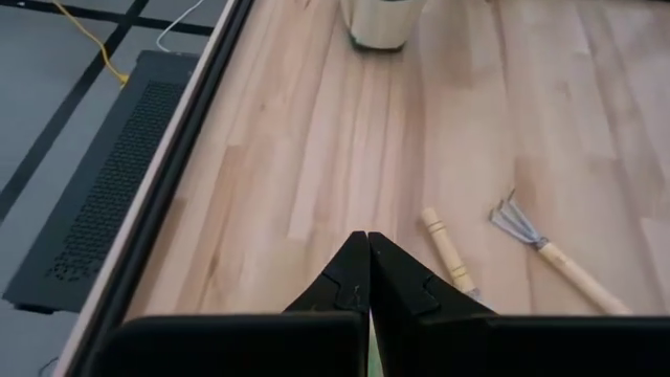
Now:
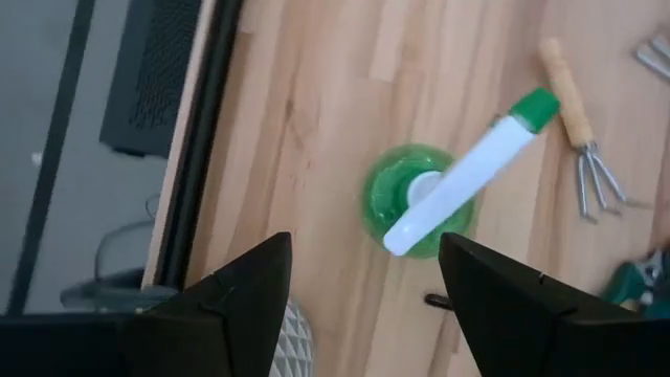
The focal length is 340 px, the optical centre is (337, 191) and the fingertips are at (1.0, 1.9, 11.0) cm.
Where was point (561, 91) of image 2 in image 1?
[442, 248]
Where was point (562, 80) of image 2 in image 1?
[441, 239]
